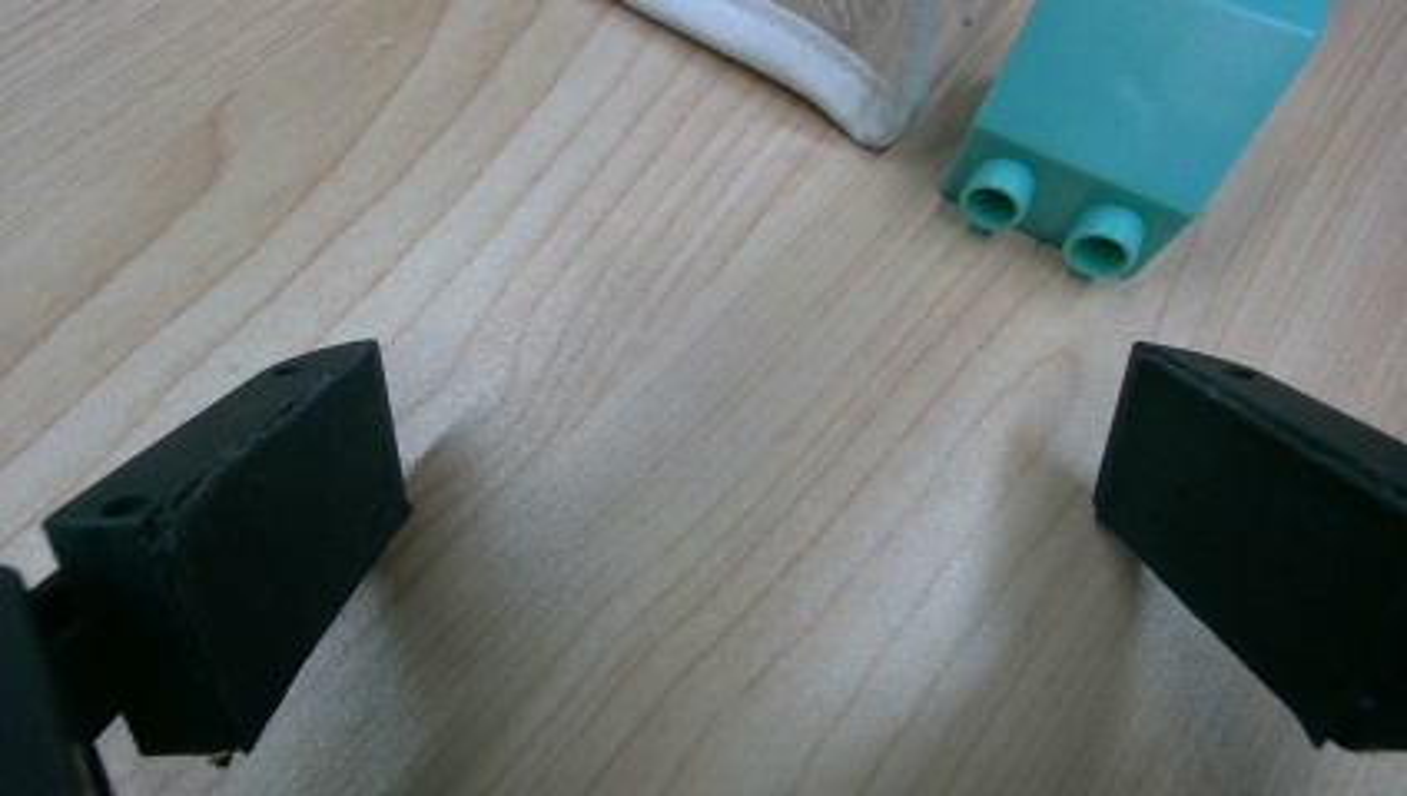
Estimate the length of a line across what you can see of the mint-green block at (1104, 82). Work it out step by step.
True size: about 3.2 cm
Opposite edges: (1015, 38), (1243, 152)
Size in pixels = sqrt((1243 - 1015)^2 + (152 - 38)^2) = 255 px
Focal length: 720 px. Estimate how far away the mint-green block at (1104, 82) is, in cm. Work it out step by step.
Distance = focal length * true size / size in pixels = 720 * 3.2 / 255 = 9.0 cm
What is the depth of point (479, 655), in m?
0.087
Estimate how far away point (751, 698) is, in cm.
8.6
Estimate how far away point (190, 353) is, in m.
0.101
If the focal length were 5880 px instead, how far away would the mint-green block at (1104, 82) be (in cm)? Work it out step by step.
Distance = focal length * true size / size in pixels = 5880 * 3.2 / 255 = 73.8 cm
